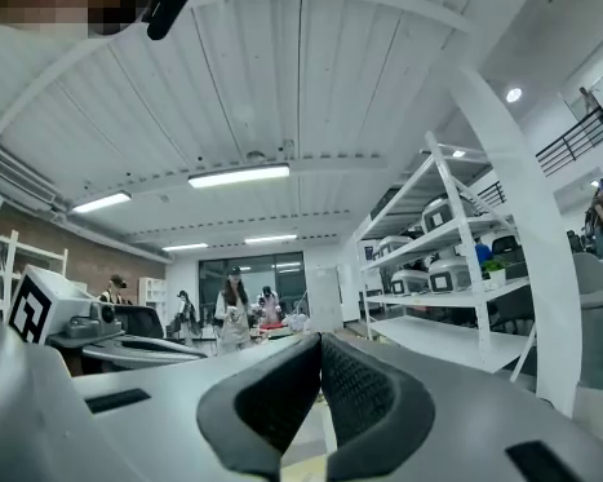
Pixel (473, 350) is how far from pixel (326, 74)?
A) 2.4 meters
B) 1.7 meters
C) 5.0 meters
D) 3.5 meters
A) 2.4 meters
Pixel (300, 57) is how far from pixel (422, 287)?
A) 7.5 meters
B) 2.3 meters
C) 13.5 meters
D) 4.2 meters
B) 2.3 meters
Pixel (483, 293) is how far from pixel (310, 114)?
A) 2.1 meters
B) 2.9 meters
A) 2.1 meters
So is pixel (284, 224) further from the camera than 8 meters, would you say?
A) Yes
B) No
B) No
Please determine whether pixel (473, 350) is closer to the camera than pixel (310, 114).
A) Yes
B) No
A) Yes
